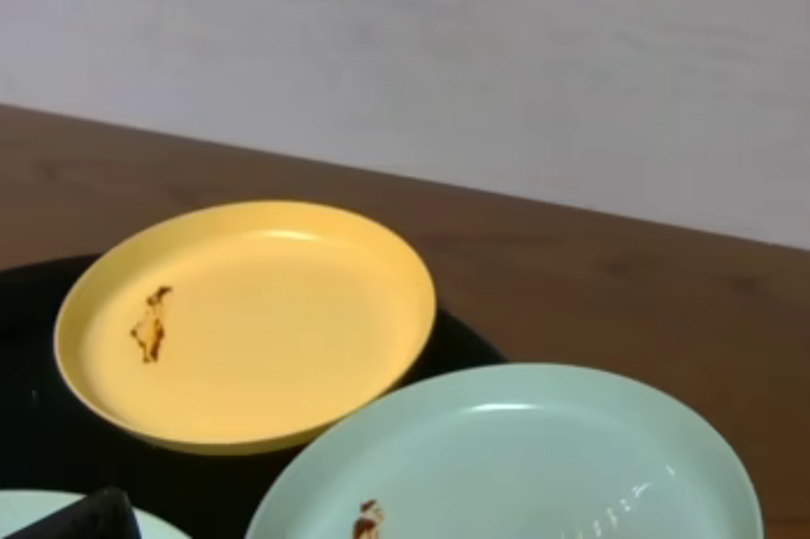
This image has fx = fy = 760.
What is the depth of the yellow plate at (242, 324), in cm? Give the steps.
True span ~ 17.8 cm
Edge pixels: (56, 327), (430, 327)
Span in the image = 430 - 56 = 374 px
Depth = focal length * true span / span in the image = 760 * 17.8 / 374 = 36.2 cm
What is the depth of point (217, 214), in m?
0.432
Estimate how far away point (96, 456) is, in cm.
31.6
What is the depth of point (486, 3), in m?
0.556
